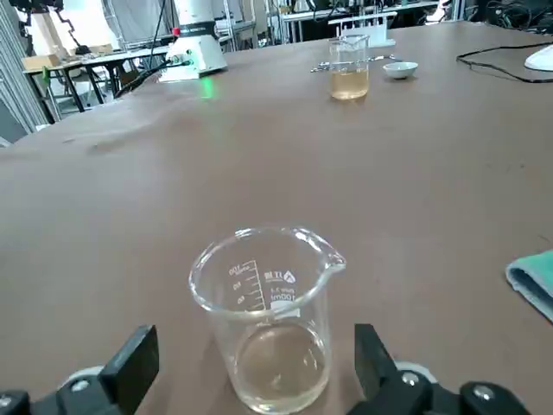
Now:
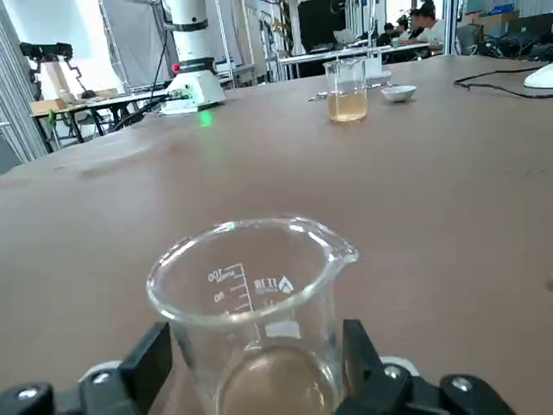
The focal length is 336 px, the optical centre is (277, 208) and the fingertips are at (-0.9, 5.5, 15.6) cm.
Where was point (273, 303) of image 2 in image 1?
[279, 291]
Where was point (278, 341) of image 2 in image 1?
[283, 320]
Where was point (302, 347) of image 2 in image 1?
[302, 324]
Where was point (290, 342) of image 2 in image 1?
[292, 321]
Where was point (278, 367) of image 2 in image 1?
[282, 338]
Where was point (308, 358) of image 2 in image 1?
[306, 332]
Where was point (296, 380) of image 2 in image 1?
[296, 349]
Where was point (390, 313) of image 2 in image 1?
[378, 298]
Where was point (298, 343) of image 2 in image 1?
[298, 321]
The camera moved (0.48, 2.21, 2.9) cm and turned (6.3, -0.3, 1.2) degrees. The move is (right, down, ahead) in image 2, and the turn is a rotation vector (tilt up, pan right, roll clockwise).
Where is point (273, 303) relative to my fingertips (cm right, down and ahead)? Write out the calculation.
Match in image 1: (279, 291)
Lens distortion: small
Without the rotation = (279, 291) rotated by (-6.3, 0.3, -1.2) degrees = (283, 331)
Shift in y = 331 - 303 = 28 px
Pixels from centre = 331 - 208 = 123 px
Depth = (focal length × move down - pixels from centre × move ahead) / shift = (336 × 2.21 - 123 × 2.9) / 28 = (742.56 - 356.7) / 28 = 385.86 / 28 = 13.8 cm
Right of the camera = (x - centre x) × depth / focal length = (273 - 277) × 13.8 / 336 = -0.2 cm
Down from the camera = (y - centre y) × depth / focal length = (303 - 208) × 13.8 / 336 = 3.9 cm
From the fingertips = (right, down, depth) - fingertips = (-0.2, 3.9, 13.8) - (-0.9, 5.5, 15.6) = (0.7, -1.6, -1.8) cm
Is that point where the fingertips would close? maybe
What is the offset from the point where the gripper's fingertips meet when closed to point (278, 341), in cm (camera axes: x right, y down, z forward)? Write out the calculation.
Match in image 1: (283, 320)
Lens distortion: small
Without the rotation = (283, 320) rotated by (-6.3, 0.3, -1.2) degrees = (288, 363)
Shift in y = 363 - 341 = 22 px
Pixels from centre = 363 - 208 = 155 px
Depth = (focal length × move down - pixels from centre × move ahead) / shift = (336 × 2.21 - 155 × 2.9) / 22 = (742.56 - 449.5) / 22 = 293.06 / 22 = 13.3 cm
Right of the camera = (x - centre x) × depth / focal length = (278 - 277) × 13.3 / 336 = 0.0 cm
Down from the camera = (y - centre y) × depth / focal length = (341 - 208) × 13.3 / 336 = 5.3 cm
From the fingertips = (right, down, depth) - fingertips = (0.0, 5.3, 13.3) - (-0.9, 5.5, 15.6) = (0.9, -0.2, -2.3) cm
Is that point where the fingertips would close? yes
